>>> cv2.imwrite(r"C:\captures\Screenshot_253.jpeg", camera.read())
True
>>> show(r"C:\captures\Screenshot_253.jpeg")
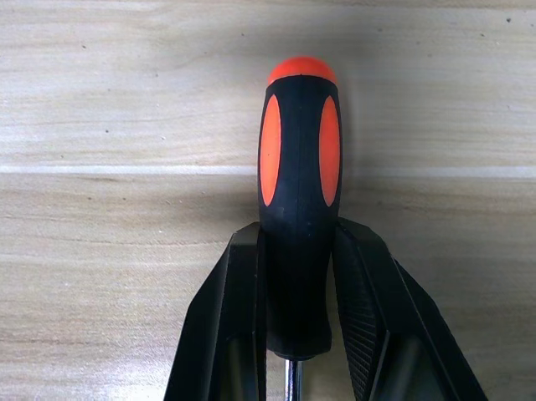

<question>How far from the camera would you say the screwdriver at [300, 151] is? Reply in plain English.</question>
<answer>Depth: 8.6 cm.</answer>
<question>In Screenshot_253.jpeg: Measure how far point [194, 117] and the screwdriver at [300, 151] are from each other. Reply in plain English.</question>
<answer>About 5.1 cm.</answer>
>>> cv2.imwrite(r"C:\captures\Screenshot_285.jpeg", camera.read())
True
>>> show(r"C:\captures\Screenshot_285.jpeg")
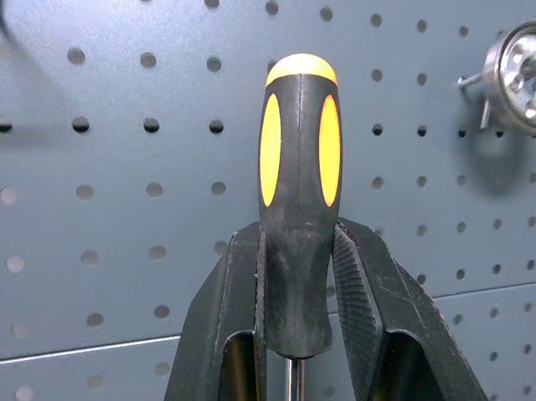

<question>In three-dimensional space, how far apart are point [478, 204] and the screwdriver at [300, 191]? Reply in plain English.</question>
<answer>roughly 16.0 cm</answer>
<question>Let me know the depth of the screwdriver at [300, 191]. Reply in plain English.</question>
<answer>Maybe 8.7 cm.</answer>
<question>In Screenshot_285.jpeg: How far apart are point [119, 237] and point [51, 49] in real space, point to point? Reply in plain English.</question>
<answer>Close to 8.3 cm.</answer>
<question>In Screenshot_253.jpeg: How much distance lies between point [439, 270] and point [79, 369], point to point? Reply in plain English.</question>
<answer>They're about 11.8 cm apart.</answer>
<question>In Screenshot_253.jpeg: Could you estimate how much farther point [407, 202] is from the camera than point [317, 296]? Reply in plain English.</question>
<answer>That's about 2.2 cm.</answer>
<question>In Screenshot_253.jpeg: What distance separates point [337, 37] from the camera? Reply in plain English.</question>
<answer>Somewhere near 12.3 cm.</answer>
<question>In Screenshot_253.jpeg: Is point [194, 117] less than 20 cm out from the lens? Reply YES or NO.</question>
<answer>YES</answer>
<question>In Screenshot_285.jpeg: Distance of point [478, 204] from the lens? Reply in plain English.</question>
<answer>19.5 cm or so.</answer>
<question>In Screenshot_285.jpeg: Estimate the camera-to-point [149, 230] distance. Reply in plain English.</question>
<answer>Around 15.1 cm.</answer>
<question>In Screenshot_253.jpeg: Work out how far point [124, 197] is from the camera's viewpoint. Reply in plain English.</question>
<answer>It's about 11.4 cm away.</answer>
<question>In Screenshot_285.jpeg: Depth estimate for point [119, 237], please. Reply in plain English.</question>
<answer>Point [119, 237] sits about 14.9 cm away.</answer>
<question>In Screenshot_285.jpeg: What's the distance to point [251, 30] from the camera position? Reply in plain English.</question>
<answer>15.1 cm, roughly.</answer>
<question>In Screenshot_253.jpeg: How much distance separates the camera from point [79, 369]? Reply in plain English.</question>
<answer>Point [79, 369] sits about 10.2 cm away.</answer>
